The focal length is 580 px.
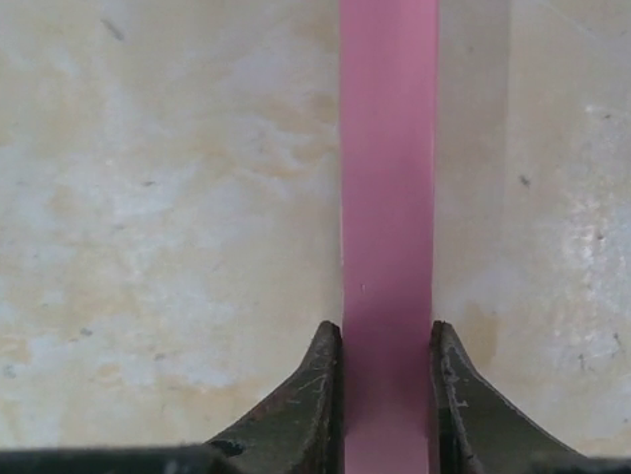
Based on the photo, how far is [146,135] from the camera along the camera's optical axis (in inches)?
6.44

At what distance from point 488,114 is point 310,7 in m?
0.052

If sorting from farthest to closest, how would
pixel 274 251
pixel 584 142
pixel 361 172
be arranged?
pixel 274 251
pixel 584 142
pixel 361 172

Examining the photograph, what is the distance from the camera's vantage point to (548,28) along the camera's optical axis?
0.452ft

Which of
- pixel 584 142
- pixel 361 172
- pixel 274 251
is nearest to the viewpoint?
pixel 361 172

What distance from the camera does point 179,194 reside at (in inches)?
6.52

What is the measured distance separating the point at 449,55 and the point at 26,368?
0.501ft

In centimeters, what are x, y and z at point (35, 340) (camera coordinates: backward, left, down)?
(-18.4, 8.1, 3.1)

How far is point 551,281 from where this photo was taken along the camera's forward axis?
151mm

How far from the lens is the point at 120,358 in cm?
18.0

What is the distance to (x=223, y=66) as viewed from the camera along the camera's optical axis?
15.5 cm

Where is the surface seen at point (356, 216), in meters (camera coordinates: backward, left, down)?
(-0.121, -0.009, -0.004)

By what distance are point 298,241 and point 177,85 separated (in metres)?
0.051

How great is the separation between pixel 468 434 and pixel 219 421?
11.8 centimetres

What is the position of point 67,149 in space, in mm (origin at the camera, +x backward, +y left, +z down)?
(-169, 66, -23)

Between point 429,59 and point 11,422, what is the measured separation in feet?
0.547

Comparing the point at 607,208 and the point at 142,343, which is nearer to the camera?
the point at 607,208

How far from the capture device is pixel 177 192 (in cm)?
16.6

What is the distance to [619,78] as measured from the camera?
13.7cm

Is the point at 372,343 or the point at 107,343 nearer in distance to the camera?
the point at 372,343

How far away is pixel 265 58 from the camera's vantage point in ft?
0.502

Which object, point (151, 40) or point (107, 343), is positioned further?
point (107, 343)

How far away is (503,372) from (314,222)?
6.9 centimetres
